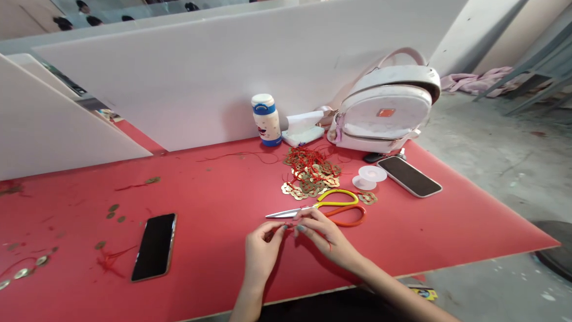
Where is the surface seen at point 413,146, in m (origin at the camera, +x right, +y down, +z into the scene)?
(0.409, -0.061, 0.533)

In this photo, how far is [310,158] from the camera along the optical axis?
0.483 m

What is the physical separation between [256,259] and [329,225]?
0.485 feet

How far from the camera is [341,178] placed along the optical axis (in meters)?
0.454

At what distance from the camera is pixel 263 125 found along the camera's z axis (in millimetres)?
463

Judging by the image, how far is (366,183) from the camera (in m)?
0.441

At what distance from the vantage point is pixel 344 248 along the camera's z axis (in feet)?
0.861

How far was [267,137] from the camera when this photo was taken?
0.510m

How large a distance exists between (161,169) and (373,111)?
695 millimetres

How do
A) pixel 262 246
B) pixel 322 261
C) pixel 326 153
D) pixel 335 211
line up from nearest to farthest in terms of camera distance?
pixel 262 246, pixel 322 261, pixel 335 211, pixel 326 153

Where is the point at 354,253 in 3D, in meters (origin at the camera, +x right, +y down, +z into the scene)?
(0.114, 0.204, 0.266)

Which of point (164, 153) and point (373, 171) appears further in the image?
point (164, 153)

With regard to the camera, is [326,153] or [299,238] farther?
[326,153]

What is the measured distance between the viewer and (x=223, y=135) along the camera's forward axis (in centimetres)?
59.1

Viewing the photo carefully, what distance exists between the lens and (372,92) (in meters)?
0.360

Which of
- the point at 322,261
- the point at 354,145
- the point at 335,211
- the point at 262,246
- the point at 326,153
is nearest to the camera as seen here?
the point at 262,246

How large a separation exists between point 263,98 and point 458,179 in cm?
60.2

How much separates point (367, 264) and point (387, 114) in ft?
1.321

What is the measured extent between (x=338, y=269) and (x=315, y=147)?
1.372 feet

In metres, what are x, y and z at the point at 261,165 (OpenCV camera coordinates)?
(-0.084, 0.020, 0.507)

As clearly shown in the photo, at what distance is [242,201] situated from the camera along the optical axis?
426mm

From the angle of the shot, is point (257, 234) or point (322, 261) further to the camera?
point (322, 261)

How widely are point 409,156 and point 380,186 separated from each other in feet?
0.608
